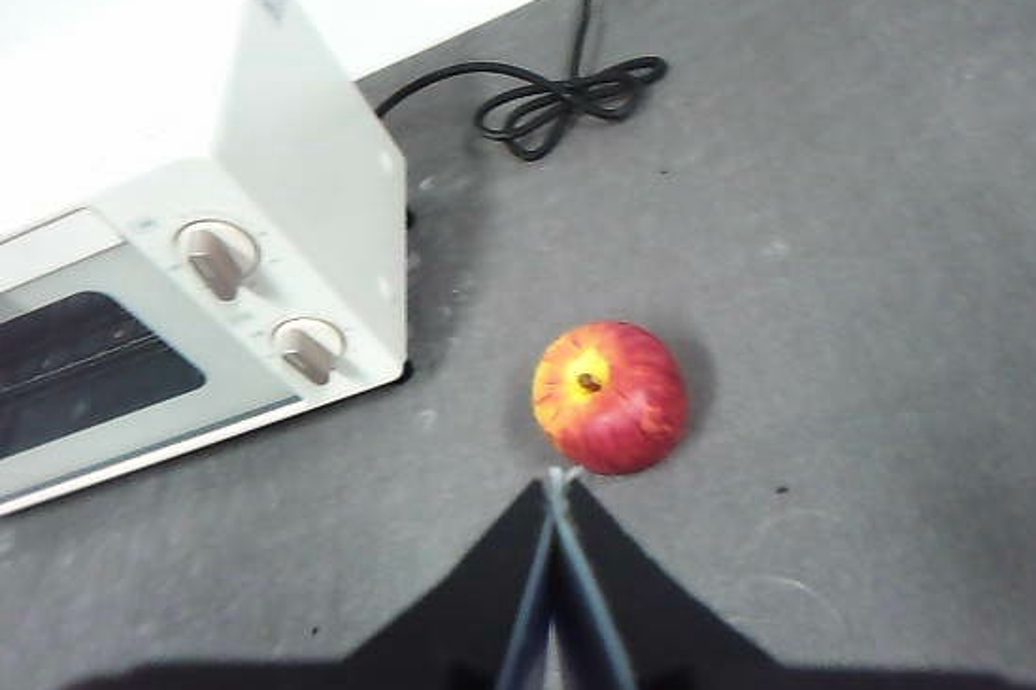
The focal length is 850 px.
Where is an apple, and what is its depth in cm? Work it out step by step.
Pixel: (608, 396)
Edge pixels: (531, 397), (687, 397)
Size in the image = 687 - 531 = 156 px
Actual size ~ 7.6 cm
Distance from the camera = focal length * actual size / size in the image = 850 * 7.6 / 156 = 41.4 cm
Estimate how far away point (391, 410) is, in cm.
51.5
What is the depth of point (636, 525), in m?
0.41
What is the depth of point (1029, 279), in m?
0.42
